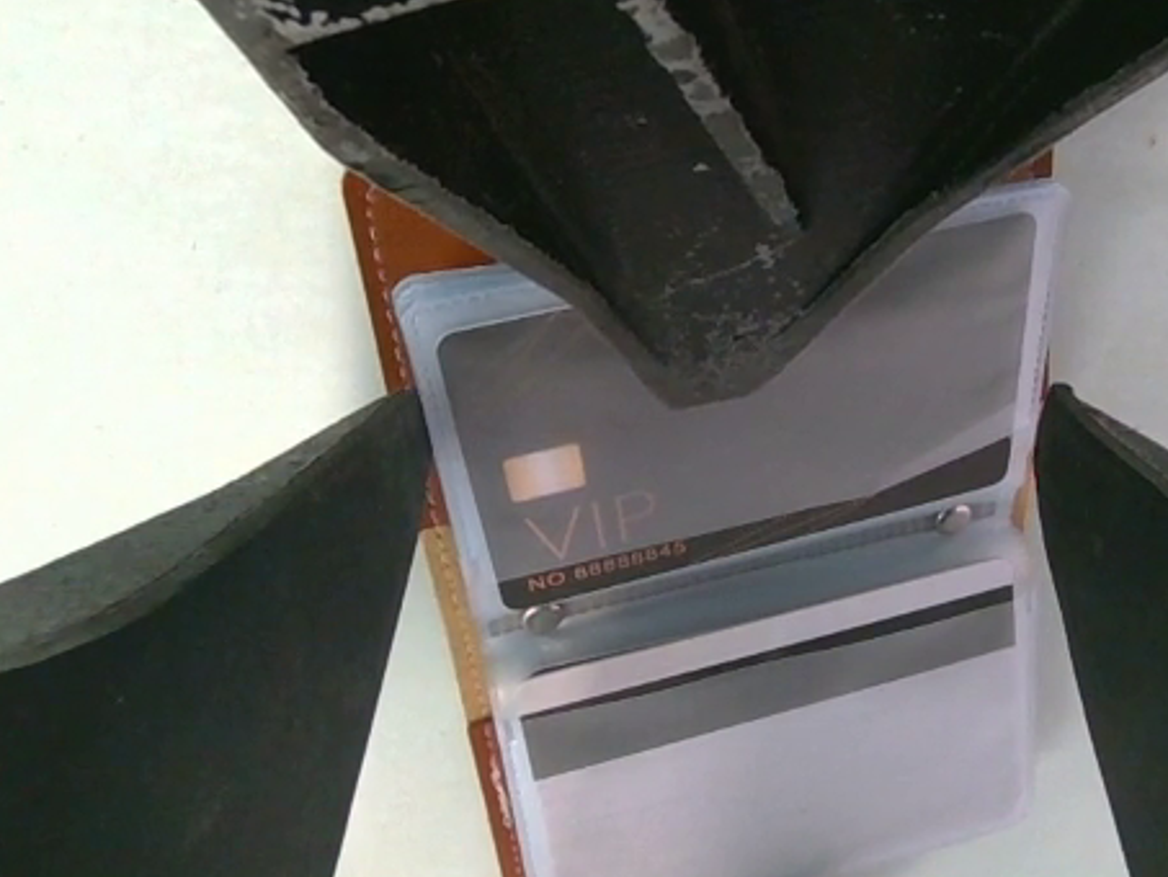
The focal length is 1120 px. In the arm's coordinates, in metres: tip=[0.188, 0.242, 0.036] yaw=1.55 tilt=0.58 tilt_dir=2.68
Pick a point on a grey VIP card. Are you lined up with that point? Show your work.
Grey VIP card: pixel (627, 486)
Going straight down, the gripper lands at: (681, 340)
Error right in the picture ≈ -0.013 m
Error up in the picture ≈ -0.016 m
Picture right, in the arm's axes = (cos(yaw), sin(yaw)) = (cos(1.55), sin(1.55)) = (0.021, 1.000)
Picture up, in the arm's axes = (-sin(yaw), cos(yaw)) = (-1.000, 0.021)
Move = error right × picture right + error up × picture up = -0.013 × (0.021, 1.000) + (-0.016) × (-1.000, 0.021) = (0.016, -0.013) m
Goal = tip + move = (0.188, 0.242) + (0.016, -0.013) = (0.204, 0.229) m
Distance to move = √(0.016² + (-0.013)²) = 0.021 m
Lined up (within 0.02 m)? 0.021 ≥ 0.02, so no
